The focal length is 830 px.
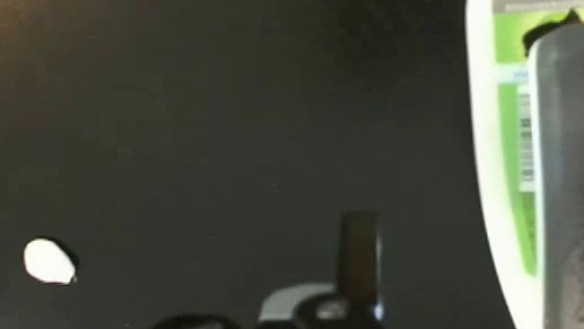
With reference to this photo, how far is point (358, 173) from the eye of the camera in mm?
232

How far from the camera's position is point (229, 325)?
0.393 feet

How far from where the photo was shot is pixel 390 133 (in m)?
0.23

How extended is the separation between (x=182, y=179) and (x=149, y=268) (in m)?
0.03

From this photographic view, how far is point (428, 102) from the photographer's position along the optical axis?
223 millimetres

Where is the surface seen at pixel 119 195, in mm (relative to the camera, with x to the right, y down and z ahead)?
(-49, 9, 243)

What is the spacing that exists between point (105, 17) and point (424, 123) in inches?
3.52

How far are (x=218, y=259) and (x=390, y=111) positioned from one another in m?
0.07

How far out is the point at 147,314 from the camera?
257 mm

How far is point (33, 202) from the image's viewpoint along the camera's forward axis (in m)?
0.25

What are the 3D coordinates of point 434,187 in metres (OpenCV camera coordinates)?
(0.040, 0.006, 0.231)

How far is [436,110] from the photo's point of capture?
0.732ft

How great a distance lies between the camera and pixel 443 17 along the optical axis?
0.701ft

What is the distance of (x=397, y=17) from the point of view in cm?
21.5

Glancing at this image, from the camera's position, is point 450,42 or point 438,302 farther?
point 438,302

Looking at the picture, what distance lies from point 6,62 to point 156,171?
4.9cm

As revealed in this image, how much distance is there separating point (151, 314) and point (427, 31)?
120 millimetres

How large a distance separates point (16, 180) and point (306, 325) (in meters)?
0.15

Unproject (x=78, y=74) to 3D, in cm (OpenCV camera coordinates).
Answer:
(-5.7, -2.5, 23.1)
